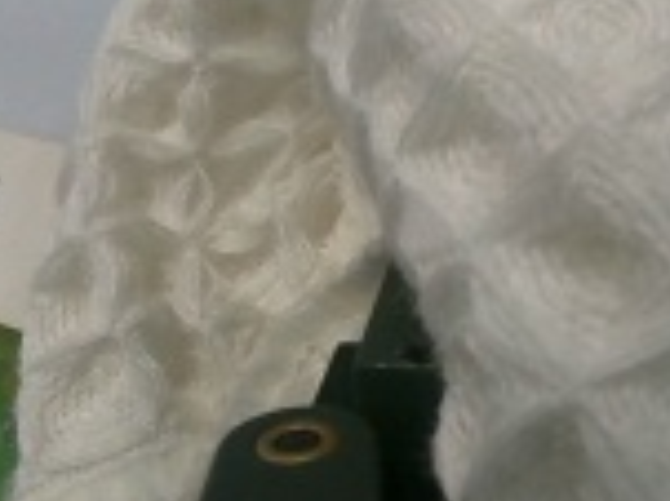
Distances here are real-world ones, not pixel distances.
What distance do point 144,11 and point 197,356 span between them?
3.7 cm

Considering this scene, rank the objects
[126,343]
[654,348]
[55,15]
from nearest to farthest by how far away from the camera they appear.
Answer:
1. [654,348]
2. [126,343]
3. [55,15]

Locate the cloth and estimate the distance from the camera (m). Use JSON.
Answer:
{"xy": [614, 223], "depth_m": 0.063}

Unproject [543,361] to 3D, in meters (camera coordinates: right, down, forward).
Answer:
(0.014, 0.007, 0.062)

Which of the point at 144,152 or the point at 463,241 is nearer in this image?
the point at 463,241

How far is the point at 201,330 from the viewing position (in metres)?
0.108

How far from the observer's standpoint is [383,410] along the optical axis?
80 millimetres

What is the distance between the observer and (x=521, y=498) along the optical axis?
64 millimetres

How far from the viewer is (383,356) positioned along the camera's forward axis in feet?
0.263

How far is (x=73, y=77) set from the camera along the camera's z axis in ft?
0.497

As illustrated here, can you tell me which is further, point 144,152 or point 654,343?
point 144,152

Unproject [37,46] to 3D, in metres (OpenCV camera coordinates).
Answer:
(-0.041, -0.029, 0.154)

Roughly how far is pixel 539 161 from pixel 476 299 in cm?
1.0

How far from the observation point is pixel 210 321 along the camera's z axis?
0.108m

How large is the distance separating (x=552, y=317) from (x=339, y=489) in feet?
0.067

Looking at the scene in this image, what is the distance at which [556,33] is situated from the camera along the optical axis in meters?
0.068

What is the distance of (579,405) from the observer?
0.060 m
